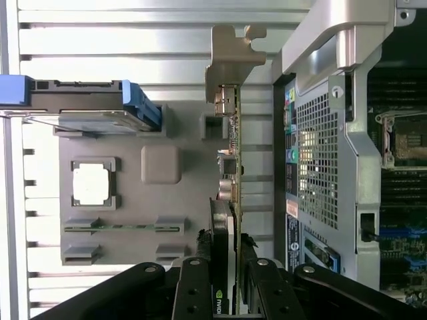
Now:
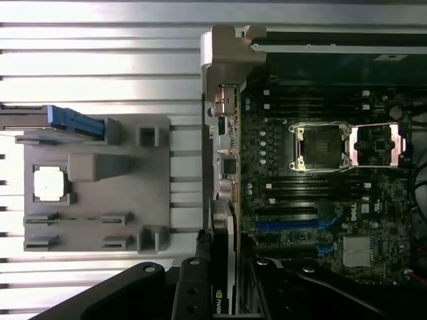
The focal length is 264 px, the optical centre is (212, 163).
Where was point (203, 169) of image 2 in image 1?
[275, 166]
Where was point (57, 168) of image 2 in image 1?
[101, 165]
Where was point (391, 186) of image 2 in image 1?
out of view
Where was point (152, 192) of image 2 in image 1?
[212, 194]
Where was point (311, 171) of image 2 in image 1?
[401, 169]
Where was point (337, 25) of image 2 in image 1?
out of view
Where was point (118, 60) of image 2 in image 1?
[170, 36]
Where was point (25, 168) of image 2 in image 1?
[61, 165]
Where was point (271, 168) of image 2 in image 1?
hidden
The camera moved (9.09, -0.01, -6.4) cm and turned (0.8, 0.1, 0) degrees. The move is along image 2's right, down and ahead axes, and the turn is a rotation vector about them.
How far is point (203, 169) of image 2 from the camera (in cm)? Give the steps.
Same point in image 1: (275, 166)
Lens distortion: small
With the camera's turn undone = (275, 166) rotated by (-0.8, -0.1, 0) degrees = (275, 170)
Shift in x = 275 - 203 = 72 px
Pixels from centre = 275 - 212 = 63 px
Depth = (focal length * move right - pixels from centre * move ahead) / shift = (264 * 9.09 - 63 * (-6.4)) / 72 = (2399.76 - (-403.2)) / 72 = 2802.96 / 72 = 38.9 cm
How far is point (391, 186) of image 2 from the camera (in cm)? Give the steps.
Same point in image 1: out of view, so can't triangulate
Depth by eye ≈ 40.1 cm
